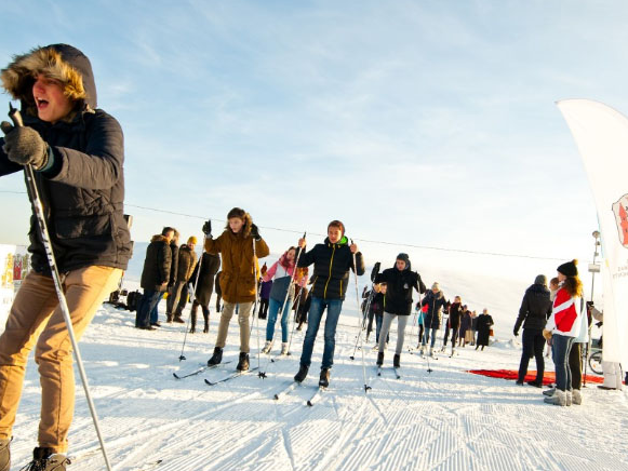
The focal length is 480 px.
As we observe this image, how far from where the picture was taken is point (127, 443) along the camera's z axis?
9.98ft

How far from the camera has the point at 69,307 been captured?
222 centimetres

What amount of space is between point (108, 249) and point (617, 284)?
6493 mm

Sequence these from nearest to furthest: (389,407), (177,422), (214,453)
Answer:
(214,453)
(177,422)
(389,407)

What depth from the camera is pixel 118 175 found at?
2154 mm

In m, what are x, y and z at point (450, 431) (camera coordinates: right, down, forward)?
(1.22, 1.77, 4.37)

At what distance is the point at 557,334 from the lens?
675cm

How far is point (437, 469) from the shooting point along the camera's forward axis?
322 centimetres

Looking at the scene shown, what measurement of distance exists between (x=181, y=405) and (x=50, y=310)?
217 centimetres

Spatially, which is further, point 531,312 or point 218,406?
point 531,312

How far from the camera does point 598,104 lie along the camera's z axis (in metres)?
6.84

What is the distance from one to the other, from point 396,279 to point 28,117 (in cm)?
718

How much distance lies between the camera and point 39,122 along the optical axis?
2.34 meters

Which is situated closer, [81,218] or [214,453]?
[81,218]

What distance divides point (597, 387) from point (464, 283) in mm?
72116

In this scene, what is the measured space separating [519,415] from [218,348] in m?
3.74

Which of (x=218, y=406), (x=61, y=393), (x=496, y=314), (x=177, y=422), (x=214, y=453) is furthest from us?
(x=496, y=314)

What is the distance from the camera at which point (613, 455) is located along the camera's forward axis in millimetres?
4098

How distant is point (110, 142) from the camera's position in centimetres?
216

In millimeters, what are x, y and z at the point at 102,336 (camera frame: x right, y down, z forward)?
(-3592, 1718, 7901)

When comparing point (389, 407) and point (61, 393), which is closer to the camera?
point (61, 393)

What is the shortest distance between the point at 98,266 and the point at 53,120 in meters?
0.76

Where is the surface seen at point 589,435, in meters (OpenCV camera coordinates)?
(2.63, 1.94, 4.75)
